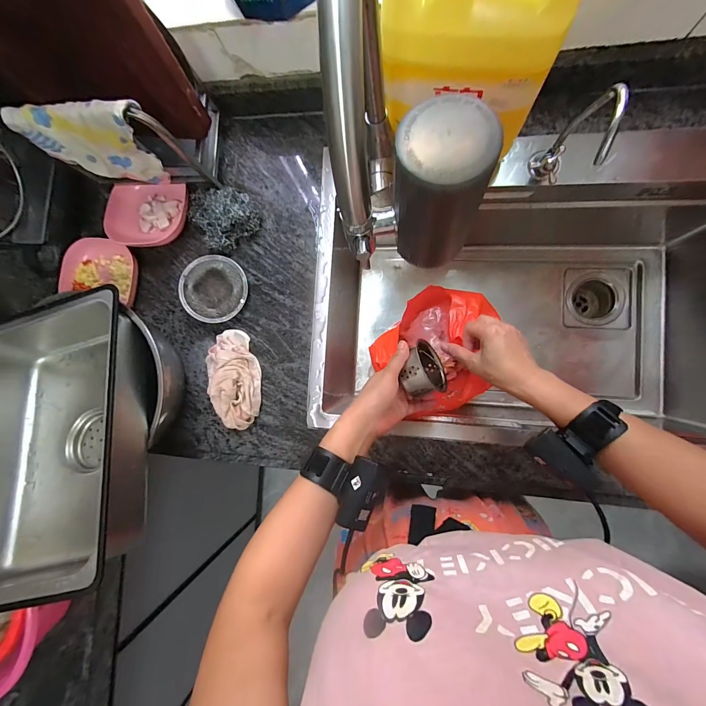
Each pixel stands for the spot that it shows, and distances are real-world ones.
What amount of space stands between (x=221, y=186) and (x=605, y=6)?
1.835ft

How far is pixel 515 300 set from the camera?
69.1cm

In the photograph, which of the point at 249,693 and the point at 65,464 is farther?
the point at 65,464

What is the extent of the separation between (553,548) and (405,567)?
0.113 meters

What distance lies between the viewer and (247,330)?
0.542 meters

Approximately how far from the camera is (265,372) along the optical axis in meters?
0.533

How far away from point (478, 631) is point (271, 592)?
0.628ft

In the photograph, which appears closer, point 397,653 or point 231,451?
point 397,653

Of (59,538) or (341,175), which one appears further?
(59,538)

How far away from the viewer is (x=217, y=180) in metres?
0.557

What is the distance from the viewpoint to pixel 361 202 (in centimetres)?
22.8

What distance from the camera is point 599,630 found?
185 millimetres

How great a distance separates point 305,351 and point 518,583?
1.280 feet

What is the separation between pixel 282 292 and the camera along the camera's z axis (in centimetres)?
53.7

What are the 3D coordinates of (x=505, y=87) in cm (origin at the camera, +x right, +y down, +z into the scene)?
(16.1, -28.1, 34.8)

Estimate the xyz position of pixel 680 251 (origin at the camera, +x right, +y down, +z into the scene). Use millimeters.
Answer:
(603, -187, 604)

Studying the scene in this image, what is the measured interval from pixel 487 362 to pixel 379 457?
8.45 inches

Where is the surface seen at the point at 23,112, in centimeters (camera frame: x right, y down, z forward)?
(-40.5, -29.6, 40.3)

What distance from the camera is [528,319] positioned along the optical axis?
685 millimetres

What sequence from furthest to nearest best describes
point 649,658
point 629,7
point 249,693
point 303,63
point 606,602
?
point 303,63 → point 629,7 → point 249,693 → point 606,602 → point 649,658

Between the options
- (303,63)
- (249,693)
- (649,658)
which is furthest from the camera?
(303,63)

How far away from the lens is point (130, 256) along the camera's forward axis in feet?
1.866

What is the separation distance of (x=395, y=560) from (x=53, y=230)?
0.778 meters
